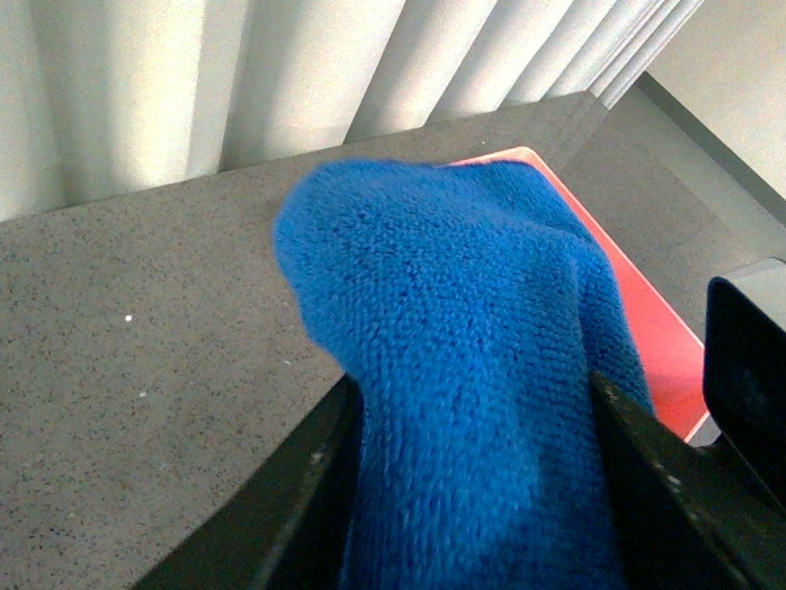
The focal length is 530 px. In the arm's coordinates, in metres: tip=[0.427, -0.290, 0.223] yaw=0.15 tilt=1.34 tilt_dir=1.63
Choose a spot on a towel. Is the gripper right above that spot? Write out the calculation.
Towel: pixel (452, 285)
Where the gripper would land: (464, 393)
Gap right in the image ~ -0.009 m
Gap up in the image ~ 0.013 m
Image right, in the arm's axes = (cos(yaw), sin(yaw)) = (cos(0.15), sin(0.15)) = (0.989, 0.149)
Image up, in the arm's axes = (-sin(yaw), cos(yaw)) = (-0.149, 0.989)
Move = gap right * image right + gap up * image up = -0.009 * (0.989, 0.149) + 0.013 * (-0.149, 0.989) = (-0.011, 0.012) m
New position = tip + move = (0.427, -0.290) + (-0.011, 0.012) = (0.416, -0.278) m
Distance to move = sqrt((-0.011)**2 + 0.012**2) = 0.016 m
Lined up (within 0.02 m)? 0.016 < 0.02, so yes
